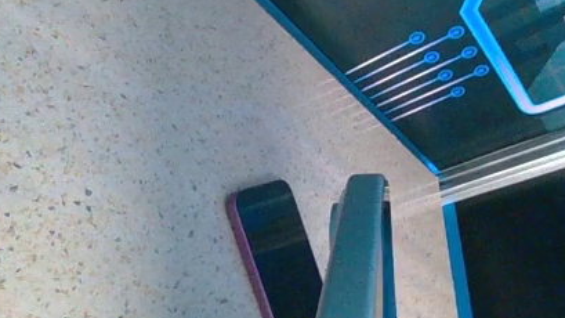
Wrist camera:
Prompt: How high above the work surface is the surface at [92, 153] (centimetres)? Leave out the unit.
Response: 0.0

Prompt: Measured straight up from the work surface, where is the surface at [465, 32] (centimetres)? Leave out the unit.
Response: 13.5

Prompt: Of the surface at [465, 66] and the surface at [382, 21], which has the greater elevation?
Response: surface at [465, 66]

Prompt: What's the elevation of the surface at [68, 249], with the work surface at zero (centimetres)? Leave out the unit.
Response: 0.0

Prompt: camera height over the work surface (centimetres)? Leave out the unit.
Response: 24.1

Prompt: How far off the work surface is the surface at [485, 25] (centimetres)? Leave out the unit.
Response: 15.7

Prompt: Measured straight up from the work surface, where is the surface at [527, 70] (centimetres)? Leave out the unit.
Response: 17.3

